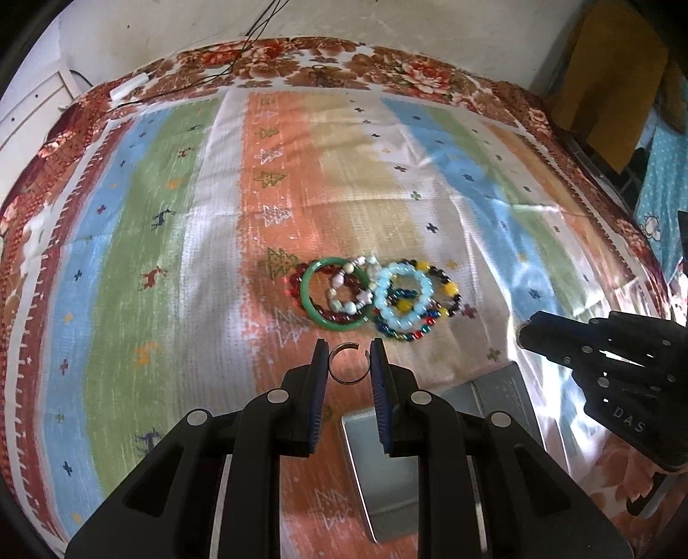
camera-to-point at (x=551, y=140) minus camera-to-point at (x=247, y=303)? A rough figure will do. 475 millimeters
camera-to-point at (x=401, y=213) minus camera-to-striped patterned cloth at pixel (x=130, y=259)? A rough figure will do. 100 millimeters
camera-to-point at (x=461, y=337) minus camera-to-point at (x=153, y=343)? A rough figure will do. 63 millimeters
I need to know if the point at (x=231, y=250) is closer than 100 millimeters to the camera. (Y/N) N
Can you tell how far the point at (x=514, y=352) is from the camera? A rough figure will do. 242 millimeters
